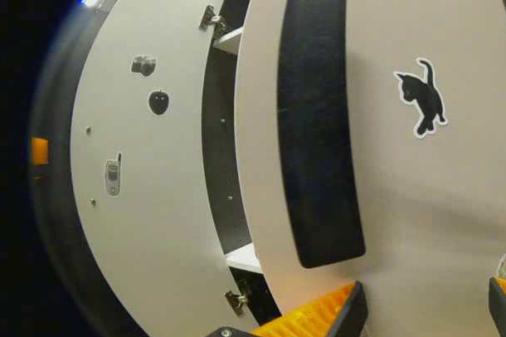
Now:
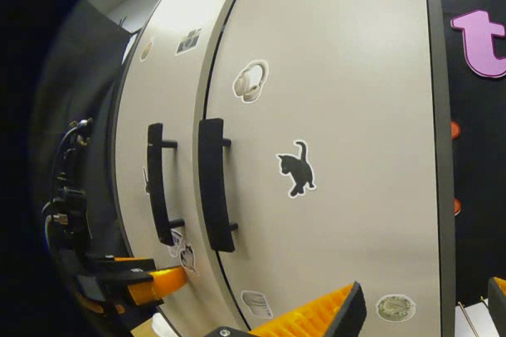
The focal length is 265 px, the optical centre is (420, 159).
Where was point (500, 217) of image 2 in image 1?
out of view
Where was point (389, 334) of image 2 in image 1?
hidden
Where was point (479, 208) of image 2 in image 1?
out of view
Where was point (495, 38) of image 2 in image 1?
out of view
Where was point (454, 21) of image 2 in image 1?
out of view
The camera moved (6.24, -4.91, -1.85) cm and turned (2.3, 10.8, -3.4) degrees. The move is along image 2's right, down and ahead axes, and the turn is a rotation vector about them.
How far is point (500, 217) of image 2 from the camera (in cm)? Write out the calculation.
Same point in image 1: out of view, so can't triangulate
Depth ≈ 69.1 cm
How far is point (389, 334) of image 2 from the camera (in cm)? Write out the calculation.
Same point in image 1: hidden, so can't triangulate
Depth ≈ 24.1 cm
